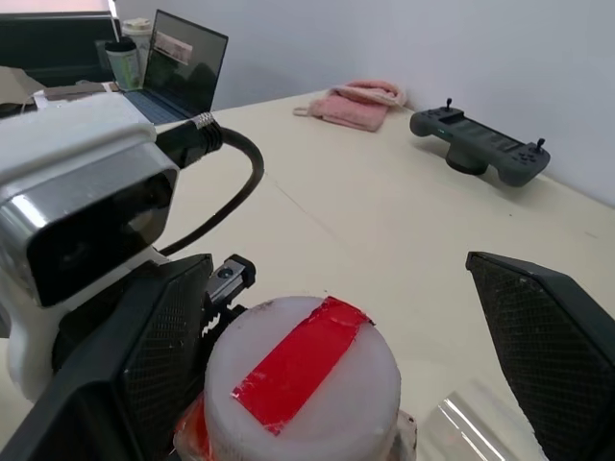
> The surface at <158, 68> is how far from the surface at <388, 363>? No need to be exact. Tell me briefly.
Roughly 1.16 metres in a straight line.
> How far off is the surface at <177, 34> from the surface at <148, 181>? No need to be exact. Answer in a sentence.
It's about 1.08 metres.
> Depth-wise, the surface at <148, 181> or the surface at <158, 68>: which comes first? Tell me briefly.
The surface at <148, 181>, it seems.
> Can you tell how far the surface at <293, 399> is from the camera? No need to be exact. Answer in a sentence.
The depth is 0.08 metres.
